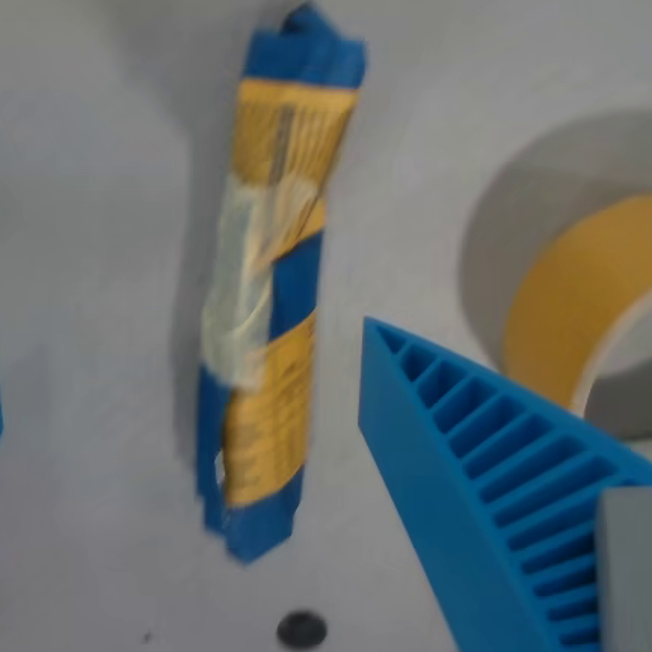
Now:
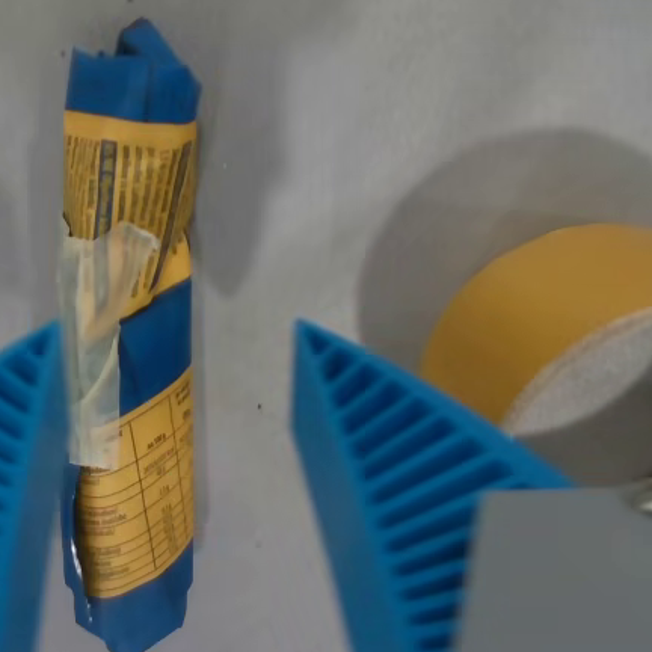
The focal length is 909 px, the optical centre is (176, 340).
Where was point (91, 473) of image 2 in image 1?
[240, 393]
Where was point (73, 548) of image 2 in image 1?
[217, 460]
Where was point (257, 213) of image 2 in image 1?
[380, 176]
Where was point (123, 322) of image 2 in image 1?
[274, 262]
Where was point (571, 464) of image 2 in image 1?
[627, 406]
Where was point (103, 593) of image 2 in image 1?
[237, 502]
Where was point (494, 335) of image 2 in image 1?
[586, 284]
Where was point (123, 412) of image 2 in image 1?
[269, 341]
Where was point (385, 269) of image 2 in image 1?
[485, 229]
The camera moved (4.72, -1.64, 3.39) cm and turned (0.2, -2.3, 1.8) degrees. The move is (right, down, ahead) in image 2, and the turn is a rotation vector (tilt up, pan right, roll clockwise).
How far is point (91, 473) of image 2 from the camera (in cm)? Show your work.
Match in image 1: (240, 393)
Lens distortion: small
Corrected for the turn = (240, 393) rotated by (-0.2, 2.3, -1.8) degrees = (278, 394)
Shift in x = 278 − 91 = 187 px
Pixels from centre = 278 − 176 = 102 px
Depth = (focal length × move right − pixels from centre × move ahead) ÷ shift = (909 × 4.72 − 102 × 3.39) ÷ 187 = (4290.48 − 345.78) ÷ 187 = 3944.7 ÷ 187 = 21.1 cm
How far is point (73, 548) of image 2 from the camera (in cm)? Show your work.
Match in image 1: (217, 460)
Lens distortion: small
Corrected for the turn = (217, 460) rotated by (-0.2, 2.3, -1.8) degrees = (257, 462)
Shift in x = 257 − 73 = 184 px
Pixels from centre = 257 − 176 = 81 px
Depth = (focal length × move right − pixels from centre × move ahead) ÷ shift = (909 × 4.72 − 81 × 3.39) ÷ 184 = (4290.48 − 274.59) ÷ 184 = 4015.89 ÷ 184 = 21.8 cm
